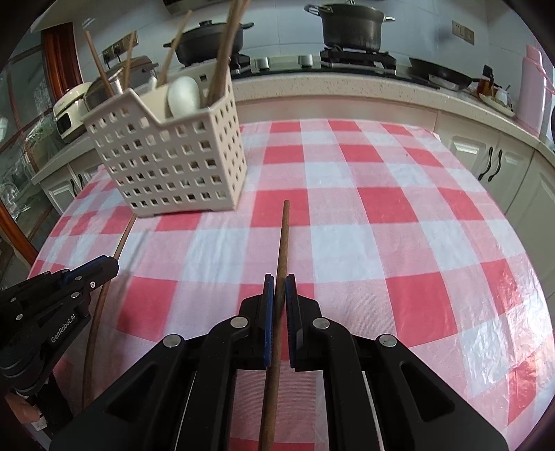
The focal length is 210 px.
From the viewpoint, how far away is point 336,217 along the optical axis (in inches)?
7.84

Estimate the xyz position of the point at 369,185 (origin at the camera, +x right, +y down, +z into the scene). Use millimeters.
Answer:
(105, -51, 229)

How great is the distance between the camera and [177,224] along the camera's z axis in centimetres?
21.6

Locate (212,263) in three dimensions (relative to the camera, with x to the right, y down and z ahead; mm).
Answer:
(-57, 29, 176)

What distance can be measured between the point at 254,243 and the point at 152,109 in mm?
164

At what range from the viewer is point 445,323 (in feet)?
0.372

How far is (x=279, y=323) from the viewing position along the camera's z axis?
0.118m

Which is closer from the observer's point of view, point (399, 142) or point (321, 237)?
point (321, 237)

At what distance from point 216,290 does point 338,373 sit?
0.415 ft

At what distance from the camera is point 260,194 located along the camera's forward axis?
0.235 meters

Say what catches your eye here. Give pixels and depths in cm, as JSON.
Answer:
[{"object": "white spoon", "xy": [183, 95], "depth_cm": 16.9}, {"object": "basket", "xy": [173, 156], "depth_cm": 16.9}]

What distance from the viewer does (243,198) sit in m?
0.233

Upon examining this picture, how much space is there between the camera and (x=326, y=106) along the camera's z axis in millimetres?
373

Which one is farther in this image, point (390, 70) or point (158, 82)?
point (390, 70)

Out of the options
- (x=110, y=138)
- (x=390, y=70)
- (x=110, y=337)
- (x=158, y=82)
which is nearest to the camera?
(x=110, y=337)

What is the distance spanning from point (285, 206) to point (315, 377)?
0.153m

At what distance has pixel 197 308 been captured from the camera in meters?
0.148

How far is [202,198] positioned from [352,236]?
0.149 m
